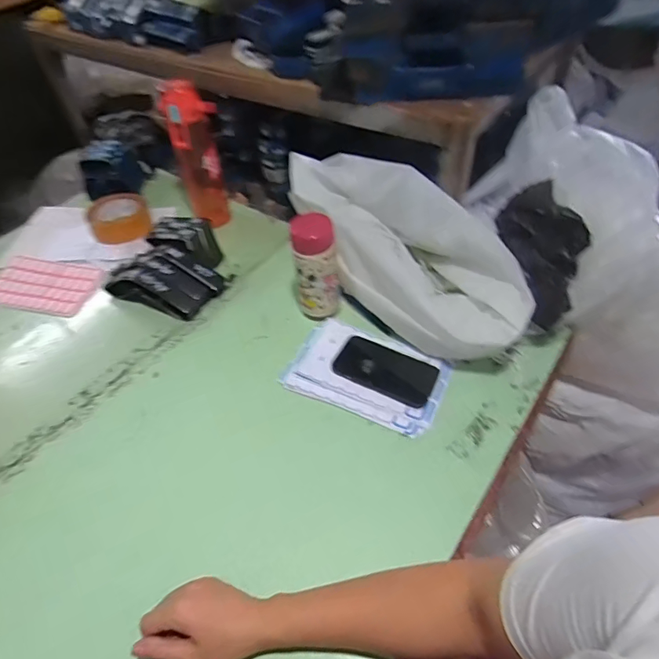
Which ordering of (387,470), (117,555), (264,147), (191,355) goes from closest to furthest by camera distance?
(117,555) → (387,470) → (191,355) → (264,147)

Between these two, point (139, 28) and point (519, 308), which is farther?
point (139, 28)

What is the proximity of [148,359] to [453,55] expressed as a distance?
2.025 feet

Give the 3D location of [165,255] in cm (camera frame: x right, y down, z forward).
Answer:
(-28.3, -12.8, 78.5)

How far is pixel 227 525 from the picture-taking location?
54.7 cm

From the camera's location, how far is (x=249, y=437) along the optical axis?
60.8 centimetres

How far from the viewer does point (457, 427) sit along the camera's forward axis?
0.601 metres

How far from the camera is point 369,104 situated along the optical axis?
66.8 centimetres

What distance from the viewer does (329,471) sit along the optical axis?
0.584m

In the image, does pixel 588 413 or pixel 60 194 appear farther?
pixel 60 194

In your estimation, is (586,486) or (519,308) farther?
(586,486)

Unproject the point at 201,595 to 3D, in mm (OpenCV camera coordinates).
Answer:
(-129, 268, 458)

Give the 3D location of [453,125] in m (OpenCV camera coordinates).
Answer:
(0.165, -0.272, 0.609)

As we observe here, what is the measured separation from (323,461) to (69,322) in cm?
52.1

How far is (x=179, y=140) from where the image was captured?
2.564ft

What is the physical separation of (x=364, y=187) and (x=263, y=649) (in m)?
0.610

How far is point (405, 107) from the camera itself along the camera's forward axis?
642mm

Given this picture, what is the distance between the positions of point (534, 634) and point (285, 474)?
341mm

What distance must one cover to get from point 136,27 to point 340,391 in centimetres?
81.2

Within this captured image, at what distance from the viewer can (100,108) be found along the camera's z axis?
5.583 feet

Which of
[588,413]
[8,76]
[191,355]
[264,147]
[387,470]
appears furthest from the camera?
[8,76]

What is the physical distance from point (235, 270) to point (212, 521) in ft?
1.520

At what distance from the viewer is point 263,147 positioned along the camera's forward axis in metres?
0.892
